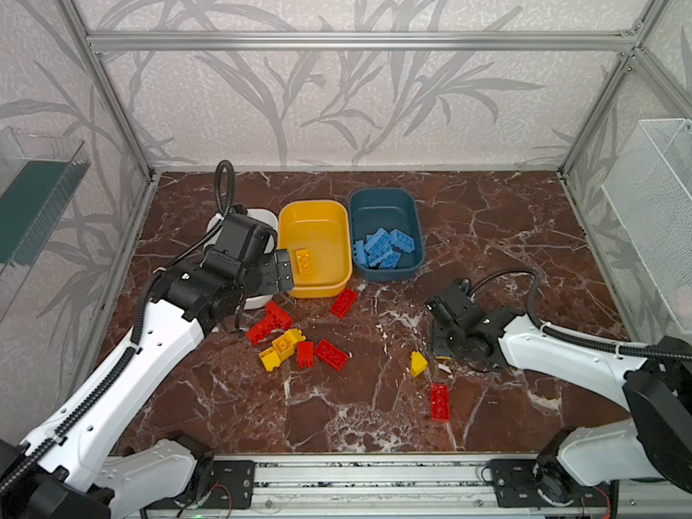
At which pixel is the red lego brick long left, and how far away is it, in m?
(258, 332), 0.903 m
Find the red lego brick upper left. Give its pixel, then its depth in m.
(276, 318), 0.919 m
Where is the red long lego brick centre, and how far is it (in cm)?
(325, 350), 88.9 cm
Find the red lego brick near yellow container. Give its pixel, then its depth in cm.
(348, 297), 96.1 cm
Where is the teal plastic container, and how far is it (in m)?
(372, 209), 1.132 m
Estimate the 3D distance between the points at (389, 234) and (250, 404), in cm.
45.9
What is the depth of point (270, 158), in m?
1.246
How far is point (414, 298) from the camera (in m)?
0.980
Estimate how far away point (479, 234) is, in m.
1.094
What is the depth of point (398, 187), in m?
1.180
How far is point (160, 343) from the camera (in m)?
0.466
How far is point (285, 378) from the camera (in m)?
0.868
